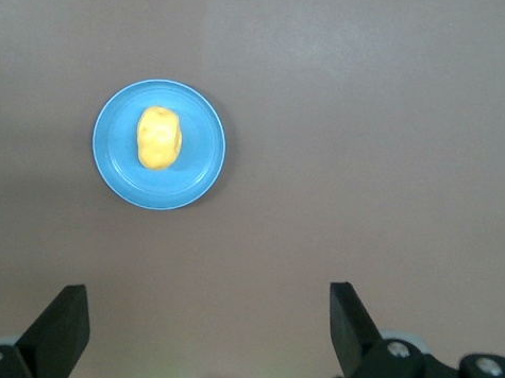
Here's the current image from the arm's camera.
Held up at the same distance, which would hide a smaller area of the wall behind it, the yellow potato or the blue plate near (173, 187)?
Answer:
The yellow potato
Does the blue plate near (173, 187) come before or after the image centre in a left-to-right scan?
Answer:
Before
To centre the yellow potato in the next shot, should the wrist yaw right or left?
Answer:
Left
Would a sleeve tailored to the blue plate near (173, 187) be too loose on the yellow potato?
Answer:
Yes
